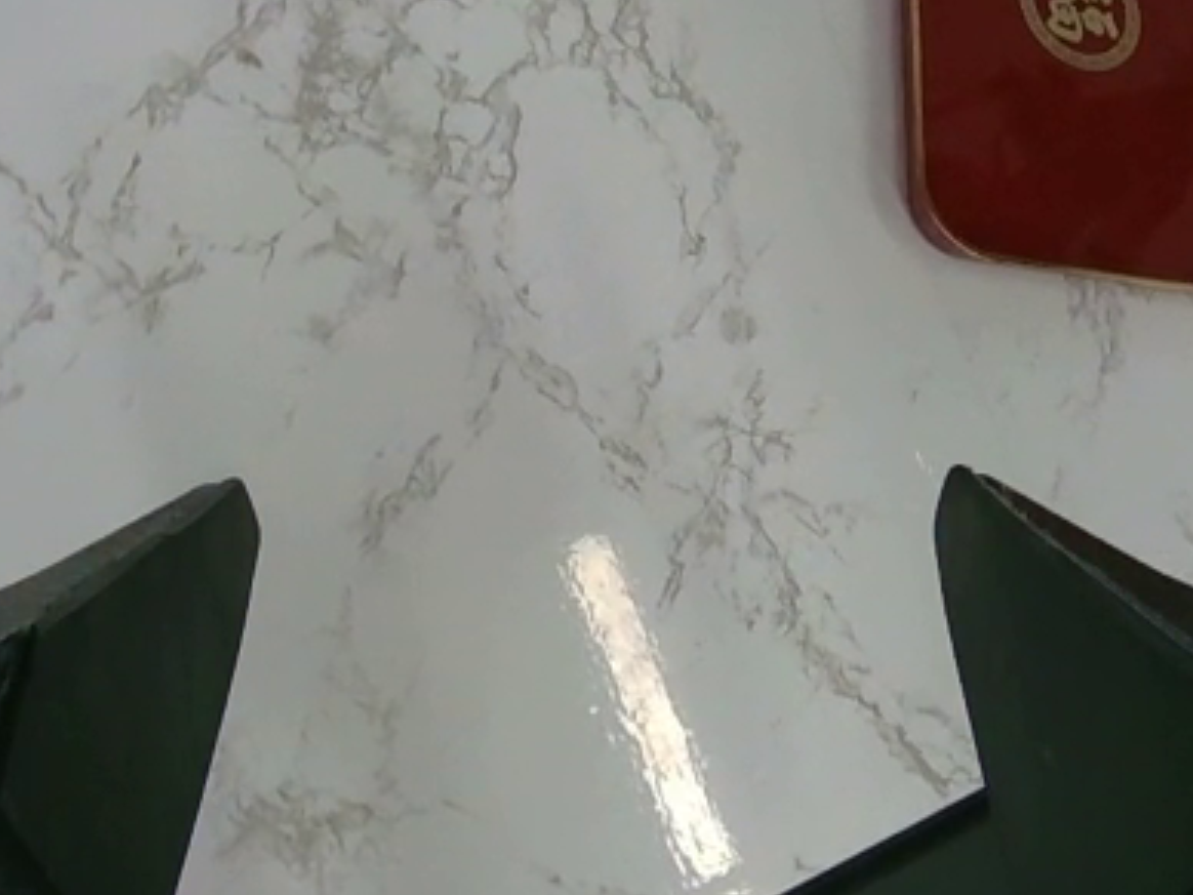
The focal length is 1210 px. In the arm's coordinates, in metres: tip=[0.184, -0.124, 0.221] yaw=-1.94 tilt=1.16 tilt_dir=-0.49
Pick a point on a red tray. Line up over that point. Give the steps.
Red tray: at (1099, 99)
Going straight down, the gripper lands at: (397, 610)
Error right in the image ~ 0.259 m
Error up in the image ~ 0.195 m
Image right, in the arm's axes = (cos(yaw), sin(yaw)) = (cos(-1.94), sin(-1.94)) = (-0.361, -0.933)
Image up, in the arm's axes = (-sin(yaw), cos(yaw)) = (0.933, -0.361)
Move = error right * image right + error up * image up = 0.259 * (-0.361, -0.933) + 0.195 * (0.933, -0.361) = (0.088, -0.312) m
Target = tip + move = (0.184, -0.124) + (0.088, -0.312) = (0.272, -0.436) m
Distance to move = sqrt(0.088**2 + (-0.312)**2) = 0.324 m
Lined up before moving (within 0.02 m)? 0.324 >= 0.02, so no
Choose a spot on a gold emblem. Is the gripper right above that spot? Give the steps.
Gold emblem: at (1080, 1)
Going straight down, the gripper lands at: (397, 610)
Error right in the image ~ 0.256 m
Error up in the image ~ 0.236 m
Image right, in the arm's axes = (cos(yaw), sin(yaw)) = (cos(-1.94), sin(-1.94)) = (-0.361, -0.933)
Image up, in the arm's axes = (-sin(yaw), cos(yaw)) = (0.933, -0.361)
Move = error right * image right + error up * image up = 0.256 * (-0.361, -0.933) + 0.236 * (0.933, -0.361) = (0.128, -0.324) m
Target = tip + move = (0.184, -0.124) + (0.128, -0.324) = (0.312, -0.448) m
Distance to move = sqrt(0.128**2 + (-0.324)**2) = 0.348 m
Lined up (within 0.02 m)? 0.348 >= 0.02, so no
